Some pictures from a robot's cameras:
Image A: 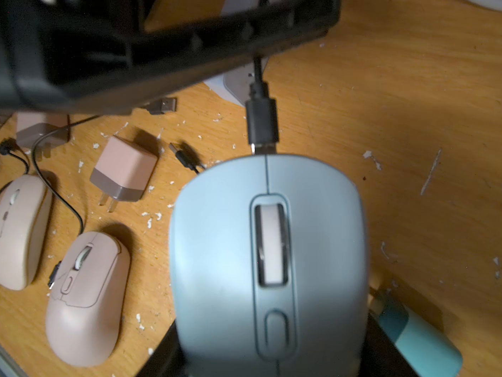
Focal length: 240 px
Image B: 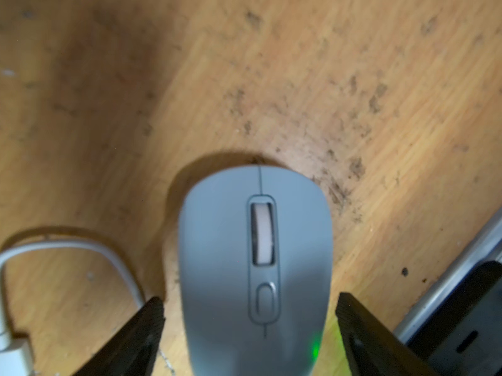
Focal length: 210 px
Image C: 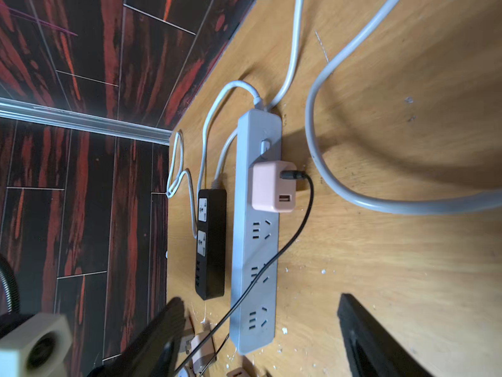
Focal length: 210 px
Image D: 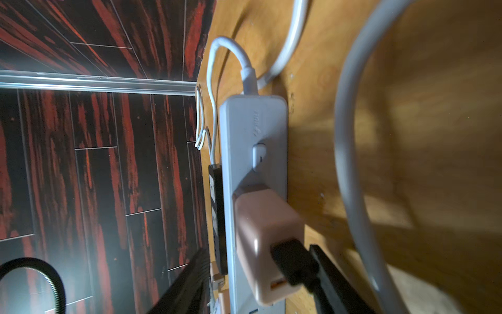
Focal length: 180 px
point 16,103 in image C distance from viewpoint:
56.9 centimetres
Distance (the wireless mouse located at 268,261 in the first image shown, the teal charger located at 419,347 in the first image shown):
12.3 centimetres
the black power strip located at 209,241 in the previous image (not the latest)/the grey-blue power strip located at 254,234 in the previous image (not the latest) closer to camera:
the grey-blue power strip
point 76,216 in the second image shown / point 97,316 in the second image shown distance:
4.6 centimetres
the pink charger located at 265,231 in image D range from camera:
7.4 centimetres
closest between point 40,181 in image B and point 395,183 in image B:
point 40,181 in image B
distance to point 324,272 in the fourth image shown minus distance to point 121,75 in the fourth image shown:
-48.7 centimetres
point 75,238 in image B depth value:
8.6 centimetres
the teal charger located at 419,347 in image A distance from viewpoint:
12.6 centimetres
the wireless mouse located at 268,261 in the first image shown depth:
6.3 centimetres
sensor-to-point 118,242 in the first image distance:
22.2 centimetres
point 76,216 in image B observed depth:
8.4 centimetres
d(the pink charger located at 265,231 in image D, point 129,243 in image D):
75.6 centimetres
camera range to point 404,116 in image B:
9.5 centimetres
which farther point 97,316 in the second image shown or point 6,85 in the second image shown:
point 97,316 in the second image shown
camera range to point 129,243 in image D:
62.4 centimetres
